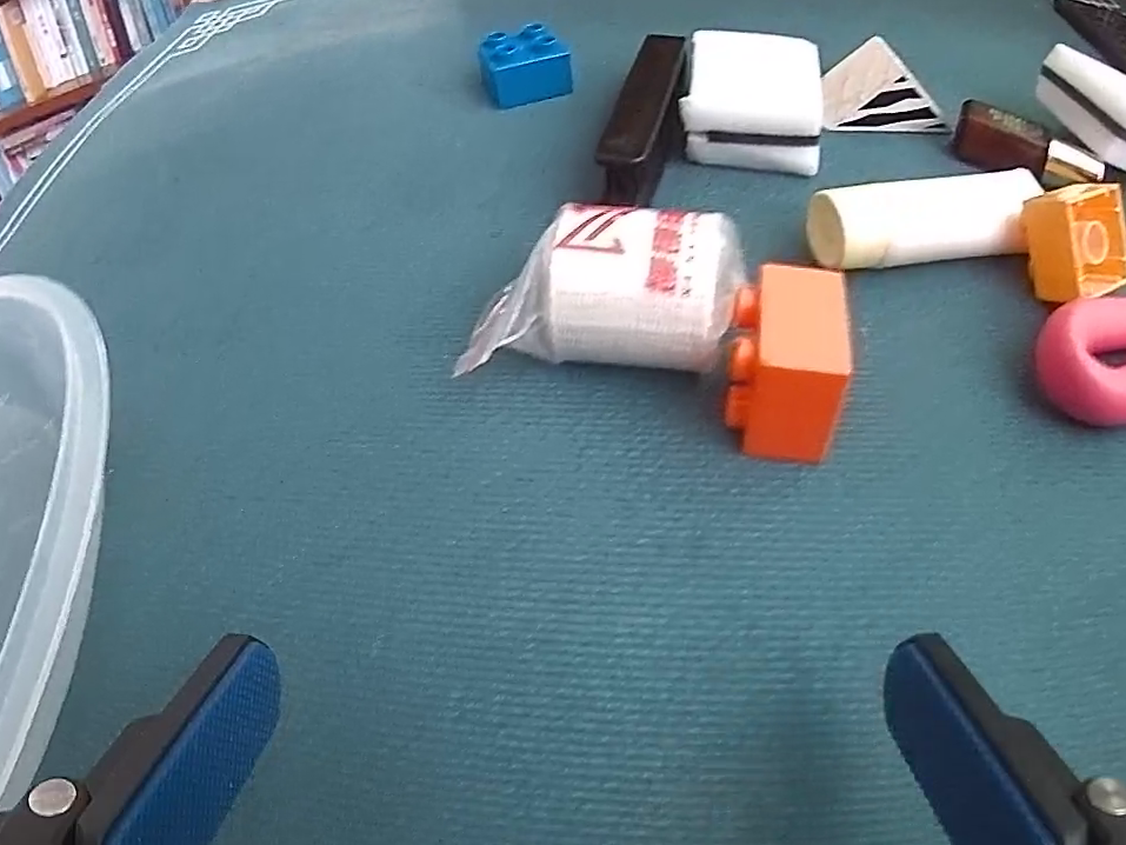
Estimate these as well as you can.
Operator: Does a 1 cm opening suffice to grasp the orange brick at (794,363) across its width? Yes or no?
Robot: No
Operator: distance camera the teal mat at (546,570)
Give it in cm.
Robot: 14.7
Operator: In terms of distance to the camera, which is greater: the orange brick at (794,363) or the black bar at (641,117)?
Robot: black bar
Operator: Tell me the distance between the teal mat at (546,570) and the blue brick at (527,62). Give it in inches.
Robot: 7.8
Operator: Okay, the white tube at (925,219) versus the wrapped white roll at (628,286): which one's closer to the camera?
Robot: wrapped white roll
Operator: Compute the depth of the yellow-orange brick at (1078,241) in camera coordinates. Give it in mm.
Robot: 168
